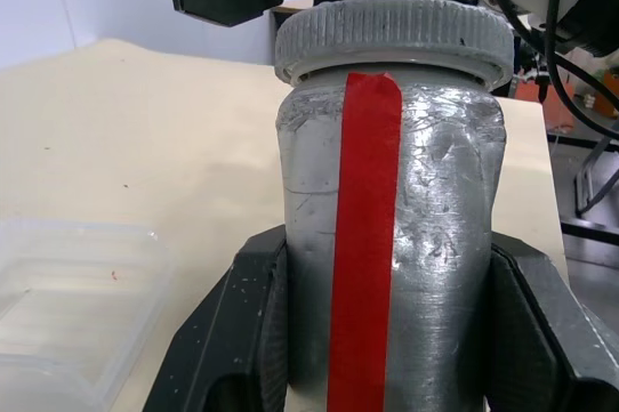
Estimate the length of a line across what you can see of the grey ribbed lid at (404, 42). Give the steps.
Actual size: about 4.4 cm
Edge pixels: (277, 39), (513, 46)
Apparent size = sqrt((513 - 277)^2 + (46 - 39)^2) = 236 px
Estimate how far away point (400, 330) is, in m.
0.070
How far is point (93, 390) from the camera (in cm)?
21.0
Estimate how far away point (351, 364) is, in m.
0.070
